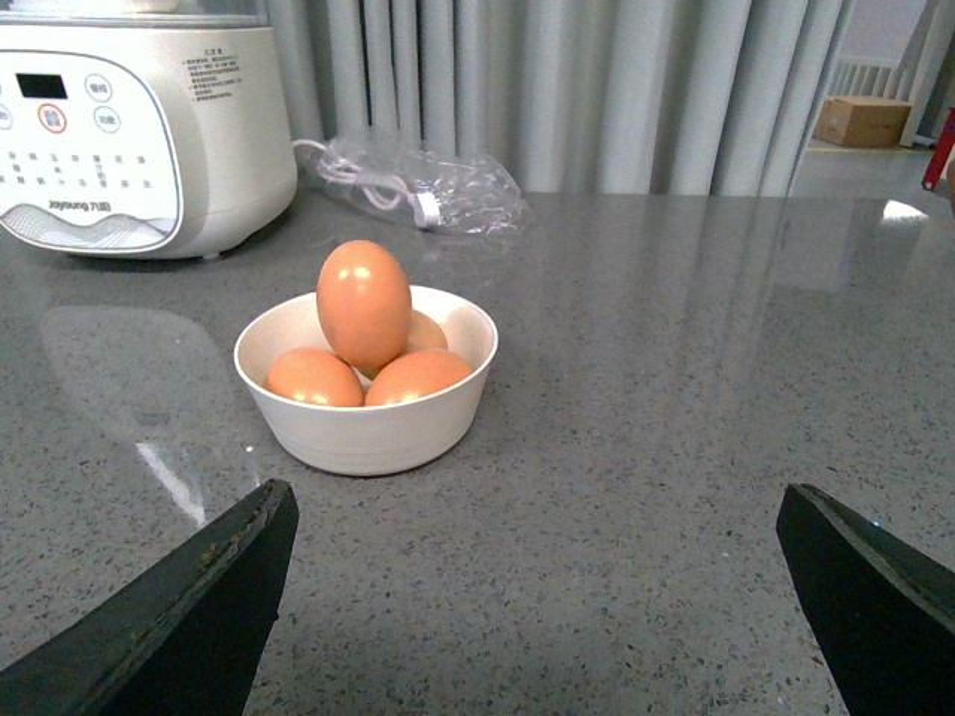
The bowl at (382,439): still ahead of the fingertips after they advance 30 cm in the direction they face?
No.

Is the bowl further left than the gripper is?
Yes.

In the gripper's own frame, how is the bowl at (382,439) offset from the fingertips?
Left: 4.7 cm, down: 7.5 cm, forward: 11.5 cm.

